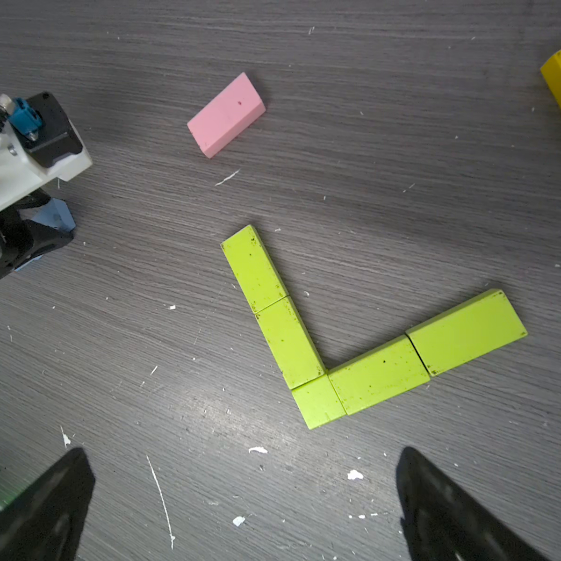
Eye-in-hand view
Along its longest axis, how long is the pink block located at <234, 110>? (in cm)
6.0 centimeters

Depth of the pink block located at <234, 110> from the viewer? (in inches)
9.9 inches

